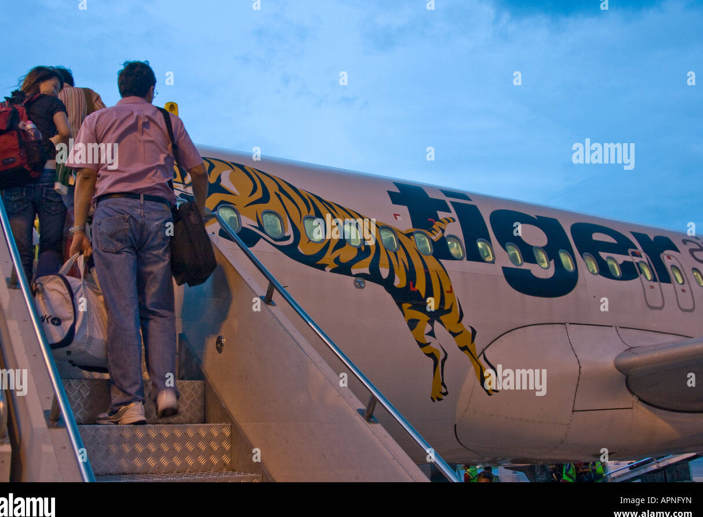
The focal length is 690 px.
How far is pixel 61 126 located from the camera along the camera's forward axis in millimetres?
4307

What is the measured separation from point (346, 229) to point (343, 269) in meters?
0.51

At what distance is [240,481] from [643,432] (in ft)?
21.0

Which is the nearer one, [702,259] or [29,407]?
[29,407]

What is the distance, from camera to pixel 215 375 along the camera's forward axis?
412 centimetres

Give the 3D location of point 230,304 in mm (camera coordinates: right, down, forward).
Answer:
(-728, 278, 4177)

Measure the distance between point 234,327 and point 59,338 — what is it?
984mm

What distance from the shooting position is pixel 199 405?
4.05 metres

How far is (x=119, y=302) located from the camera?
3450mm

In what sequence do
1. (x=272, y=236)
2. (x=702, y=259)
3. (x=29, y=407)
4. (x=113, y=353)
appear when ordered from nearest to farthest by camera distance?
(x=29, y=407) < (x=113, y=353) < (x=272, y=236) < (x=702, y=259)

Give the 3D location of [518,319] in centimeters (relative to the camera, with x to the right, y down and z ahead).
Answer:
(185, 67, 767)

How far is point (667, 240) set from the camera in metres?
10.5

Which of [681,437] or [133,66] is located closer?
[133,66]

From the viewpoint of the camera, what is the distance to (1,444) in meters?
2.69

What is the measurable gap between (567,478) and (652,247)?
8135 mm

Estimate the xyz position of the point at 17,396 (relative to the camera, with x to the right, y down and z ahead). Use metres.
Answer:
(-1.37, 0.57, 2.83)

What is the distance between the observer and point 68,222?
4.55 metres

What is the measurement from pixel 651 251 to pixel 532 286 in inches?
116

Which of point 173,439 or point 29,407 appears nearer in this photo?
point 29,407

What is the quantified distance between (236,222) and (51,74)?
2.06 m

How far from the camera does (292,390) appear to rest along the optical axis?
3.62 meters

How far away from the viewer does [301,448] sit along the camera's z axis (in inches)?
137

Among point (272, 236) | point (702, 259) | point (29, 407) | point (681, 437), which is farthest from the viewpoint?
point (702, 259)
